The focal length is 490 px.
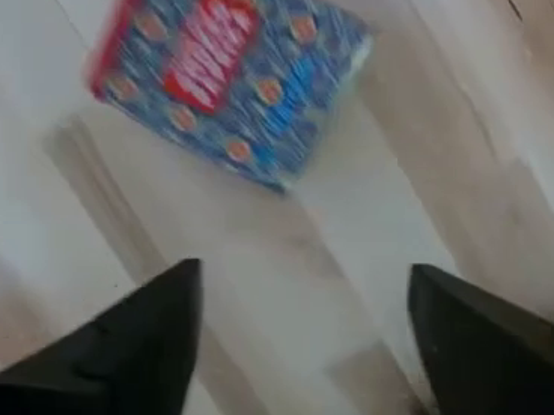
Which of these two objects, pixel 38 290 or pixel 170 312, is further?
pixel 38 290

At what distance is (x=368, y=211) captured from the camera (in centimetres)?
21.3

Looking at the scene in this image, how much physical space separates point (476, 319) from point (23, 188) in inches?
8.53

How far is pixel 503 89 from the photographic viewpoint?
19.7 cm

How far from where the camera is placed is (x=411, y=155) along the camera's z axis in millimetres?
206

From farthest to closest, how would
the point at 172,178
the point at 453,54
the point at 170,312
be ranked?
the point at 172,178
the point at 453,54
the point at 170,312

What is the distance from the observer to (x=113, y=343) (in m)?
0.067

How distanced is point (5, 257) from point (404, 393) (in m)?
0.203

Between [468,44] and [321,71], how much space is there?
0.074 metres

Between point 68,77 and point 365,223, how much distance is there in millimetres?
148

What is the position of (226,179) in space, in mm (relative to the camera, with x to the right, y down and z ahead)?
(-23, -12, 217)

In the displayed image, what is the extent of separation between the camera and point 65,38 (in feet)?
0.697

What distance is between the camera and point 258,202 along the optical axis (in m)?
0.218

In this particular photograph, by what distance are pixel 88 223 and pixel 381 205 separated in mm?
136

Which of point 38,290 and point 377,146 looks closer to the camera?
point 377,146

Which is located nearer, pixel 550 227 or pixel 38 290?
pixel 550 227

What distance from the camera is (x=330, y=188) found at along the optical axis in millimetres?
213

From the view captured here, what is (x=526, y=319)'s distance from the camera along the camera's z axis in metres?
0.079

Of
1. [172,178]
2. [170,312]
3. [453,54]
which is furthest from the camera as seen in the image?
[172,178]

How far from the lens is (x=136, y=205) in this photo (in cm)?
22.5

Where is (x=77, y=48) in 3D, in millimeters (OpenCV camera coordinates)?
(-89, -71, 213)

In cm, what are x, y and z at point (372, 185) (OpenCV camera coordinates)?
(4.1, -0.9, 21.1)

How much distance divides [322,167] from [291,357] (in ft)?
0.298
